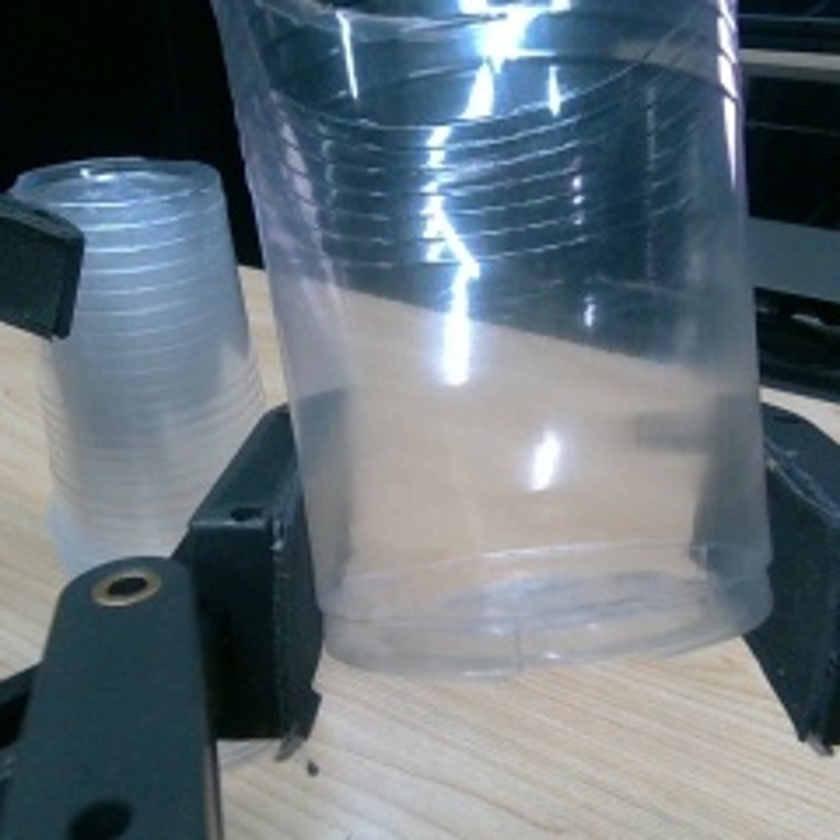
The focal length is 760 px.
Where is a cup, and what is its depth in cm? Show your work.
Pixel: (505, 330)
Opposite edges: (282, 342), (750, 312)
Span in the image = √((750 − 282)² + (342 − 312)²) = 469 px
Real span ≈ 5.0 cm
Distance = focal length × real span ÷ span in the image = 760 × 5.0 ÷ 469 = 8.1 cm
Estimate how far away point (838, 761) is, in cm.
25.9
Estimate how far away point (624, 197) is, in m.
0.075
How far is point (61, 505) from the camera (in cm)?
20.4
